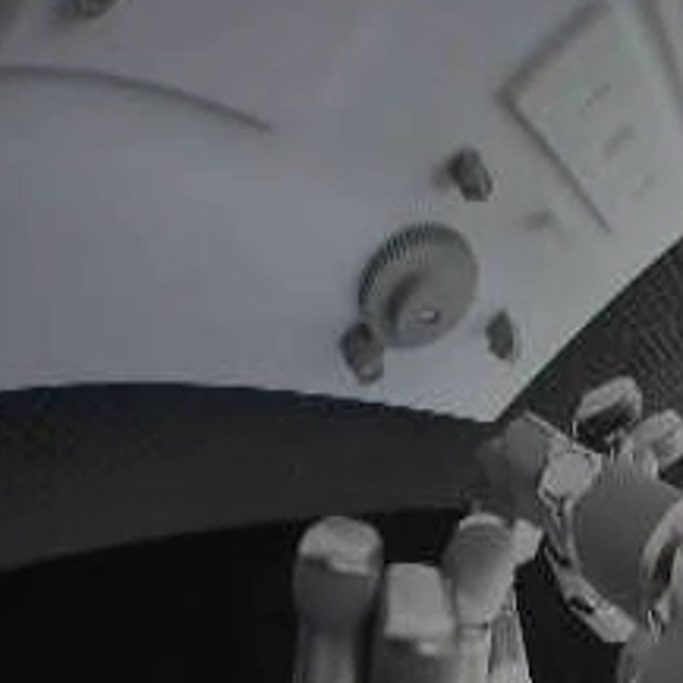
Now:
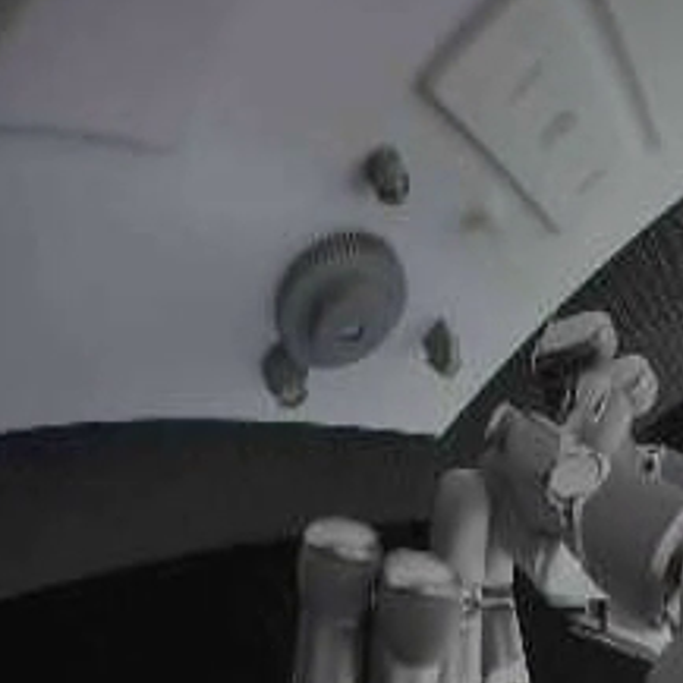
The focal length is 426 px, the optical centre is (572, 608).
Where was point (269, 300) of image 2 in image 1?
[354, 283]
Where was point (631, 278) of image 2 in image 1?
[673, 278]
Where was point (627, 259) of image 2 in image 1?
[672, 260]
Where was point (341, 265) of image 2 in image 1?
[422, 255]
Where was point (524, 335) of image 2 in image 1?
[574, 329]
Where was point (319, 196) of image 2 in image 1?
[407, 191]
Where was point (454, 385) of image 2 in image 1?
[514, 371]
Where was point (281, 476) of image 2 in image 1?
[344, 454]
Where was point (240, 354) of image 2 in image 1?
[325, 331]
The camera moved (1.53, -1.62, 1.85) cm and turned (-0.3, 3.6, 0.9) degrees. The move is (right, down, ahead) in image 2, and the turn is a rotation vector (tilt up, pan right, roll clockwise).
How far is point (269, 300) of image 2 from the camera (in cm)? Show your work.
In image 1: (354, 283)
Lens distortion: too large to triangulate
Depth ≈ 13.6 cm
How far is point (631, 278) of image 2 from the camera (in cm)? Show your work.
In image 1: (673, 278)
Lens distortion: too large to triangulate
Depth ≈ 28.4 cm
